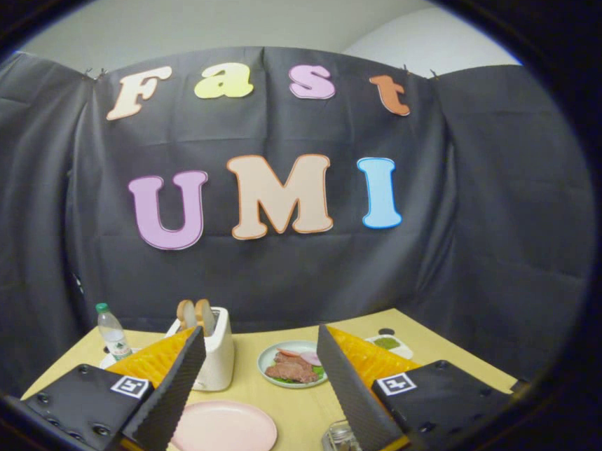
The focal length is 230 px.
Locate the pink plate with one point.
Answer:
(225,432)

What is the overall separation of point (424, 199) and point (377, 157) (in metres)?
0.284

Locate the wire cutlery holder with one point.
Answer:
(340, 445)

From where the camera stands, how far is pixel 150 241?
68.4cm

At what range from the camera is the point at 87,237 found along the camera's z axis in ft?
1.943

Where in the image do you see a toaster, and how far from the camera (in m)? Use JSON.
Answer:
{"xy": [215, 357], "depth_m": 0.340}

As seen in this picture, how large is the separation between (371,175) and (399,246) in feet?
1.113

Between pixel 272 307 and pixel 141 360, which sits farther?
pixel 272 307

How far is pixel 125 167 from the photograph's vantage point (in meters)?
0.652

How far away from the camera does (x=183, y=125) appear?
700 mm

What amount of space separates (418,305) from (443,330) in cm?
24.0

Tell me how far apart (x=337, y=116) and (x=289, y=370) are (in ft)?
3.249

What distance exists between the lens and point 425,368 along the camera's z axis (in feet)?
0.217

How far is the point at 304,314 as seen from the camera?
31.96 inches

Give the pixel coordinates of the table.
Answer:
(304, 413)

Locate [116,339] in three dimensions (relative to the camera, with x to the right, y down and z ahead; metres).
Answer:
(-0.410, 0.297, 0.330)

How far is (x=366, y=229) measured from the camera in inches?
33.62

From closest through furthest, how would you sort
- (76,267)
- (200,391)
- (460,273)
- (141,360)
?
(141,360) → (200,391) → (76,267) → (460,273)

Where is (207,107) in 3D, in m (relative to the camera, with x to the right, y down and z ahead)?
(-0.333, -0.532, 0.719)

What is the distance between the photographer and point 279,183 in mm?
780

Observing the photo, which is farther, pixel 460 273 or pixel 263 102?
pixel 460 273
